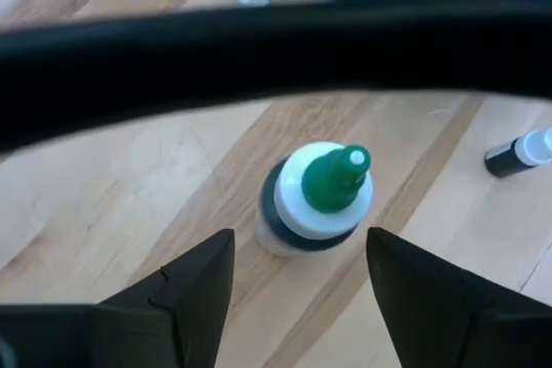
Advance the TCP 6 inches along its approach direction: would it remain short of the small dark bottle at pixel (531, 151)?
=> No
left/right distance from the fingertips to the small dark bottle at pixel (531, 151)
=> 125 millimetres to the right
